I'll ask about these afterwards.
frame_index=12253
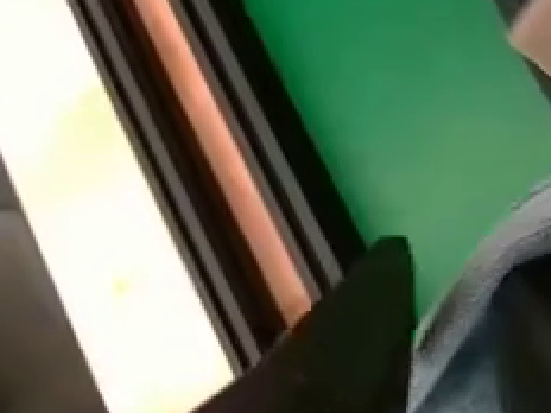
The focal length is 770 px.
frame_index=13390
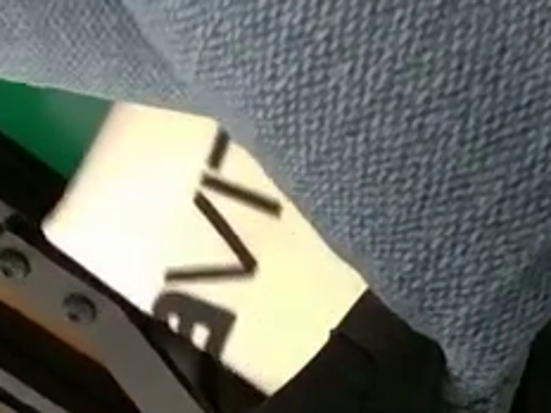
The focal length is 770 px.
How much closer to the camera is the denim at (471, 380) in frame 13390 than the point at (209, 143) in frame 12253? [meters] 0.246
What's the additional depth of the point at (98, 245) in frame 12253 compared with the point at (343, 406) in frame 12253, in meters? 0.330
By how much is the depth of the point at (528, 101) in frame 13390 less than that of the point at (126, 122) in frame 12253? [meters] 0.257
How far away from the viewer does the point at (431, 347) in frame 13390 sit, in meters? 0.074
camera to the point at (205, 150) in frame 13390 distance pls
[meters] 0.177
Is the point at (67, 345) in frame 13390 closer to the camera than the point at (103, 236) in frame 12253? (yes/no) yes
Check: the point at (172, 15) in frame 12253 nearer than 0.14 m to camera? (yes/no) no
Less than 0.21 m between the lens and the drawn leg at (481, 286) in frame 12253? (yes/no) yes
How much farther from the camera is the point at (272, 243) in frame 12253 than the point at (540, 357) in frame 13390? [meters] 0.240
